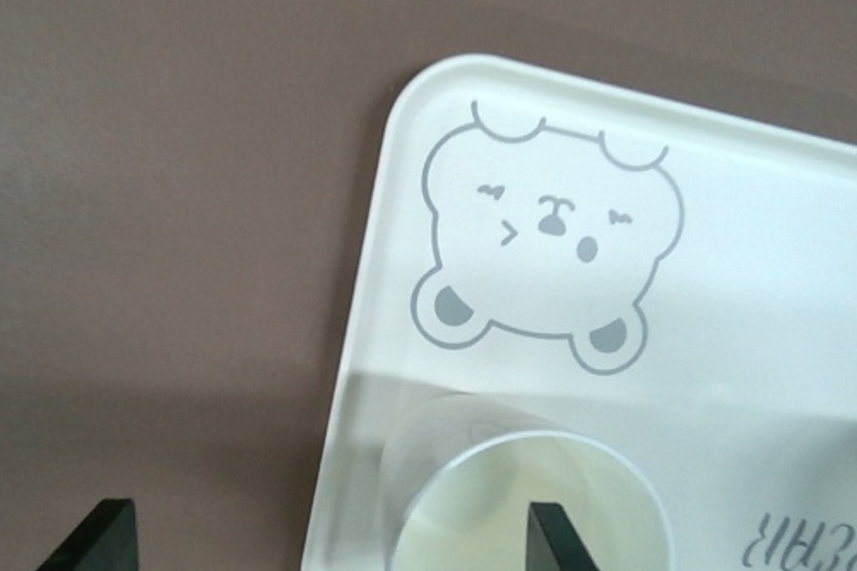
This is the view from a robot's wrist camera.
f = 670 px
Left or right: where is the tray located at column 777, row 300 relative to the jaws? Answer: right
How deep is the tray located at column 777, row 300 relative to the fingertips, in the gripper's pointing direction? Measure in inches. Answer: 4.0 inches
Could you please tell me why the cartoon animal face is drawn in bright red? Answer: It's actually drawn in grey.
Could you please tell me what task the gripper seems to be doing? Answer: The gripper seems to be picking up or placing a cup.
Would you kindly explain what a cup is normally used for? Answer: A cup is normally used for holding drinks.
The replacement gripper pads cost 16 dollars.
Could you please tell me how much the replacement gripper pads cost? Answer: The replacement gripper pads cost 16 dollars.
